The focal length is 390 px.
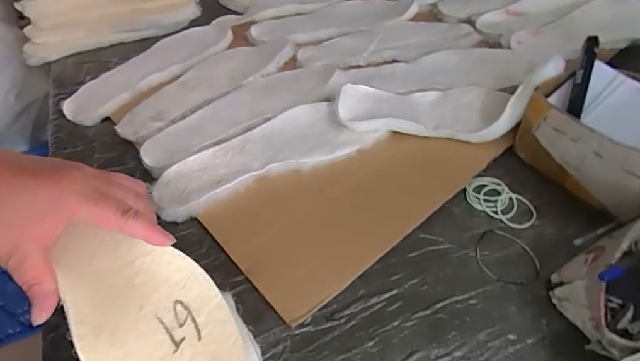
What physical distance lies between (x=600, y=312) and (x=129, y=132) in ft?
1.723

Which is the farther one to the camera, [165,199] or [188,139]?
[188,139]

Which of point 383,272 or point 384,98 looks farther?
point 384,98

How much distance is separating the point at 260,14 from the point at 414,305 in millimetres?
577

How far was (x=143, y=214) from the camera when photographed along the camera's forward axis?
0.991ft

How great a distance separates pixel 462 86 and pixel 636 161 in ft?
0.738

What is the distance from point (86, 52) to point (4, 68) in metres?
0.176

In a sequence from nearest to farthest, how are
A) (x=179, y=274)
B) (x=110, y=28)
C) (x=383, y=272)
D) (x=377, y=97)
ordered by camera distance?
(x=179, y=274)
(x=383, y=272)
(x=377, y=97)
(x=110, y=28)

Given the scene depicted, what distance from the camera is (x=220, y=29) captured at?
2.199ft

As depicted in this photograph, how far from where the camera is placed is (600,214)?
0.412 meters

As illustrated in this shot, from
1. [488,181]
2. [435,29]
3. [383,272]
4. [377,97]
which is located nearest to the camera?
[383,272]

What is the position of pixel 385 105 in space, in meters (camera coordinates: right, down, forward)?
(0.084, -0.096, 0.506)

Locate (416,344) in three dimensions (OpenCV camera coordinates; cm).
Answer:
(8.1, 13.8, 33.3)

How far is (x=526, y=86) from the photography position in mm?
433

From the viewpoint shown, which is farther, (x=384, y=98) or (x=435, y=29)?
(x=435, y=29)

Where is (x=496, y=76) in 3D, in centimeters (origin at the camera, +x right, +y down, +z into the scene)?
(23.7, -13.9, 52.9)

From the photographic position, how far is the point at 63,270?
28.2 centimetres

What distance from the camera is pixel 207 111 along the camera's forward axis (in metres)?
0.531

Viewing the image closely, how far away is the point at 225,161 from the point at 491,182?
30.9 centimetres

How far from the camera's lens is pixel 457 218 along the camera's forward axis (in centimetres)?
42.6

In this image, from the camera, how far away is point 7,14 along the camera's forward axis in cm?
85.6

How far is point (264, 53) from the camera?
2.051 ft

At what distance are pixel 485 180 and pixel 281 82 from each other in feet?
1.006
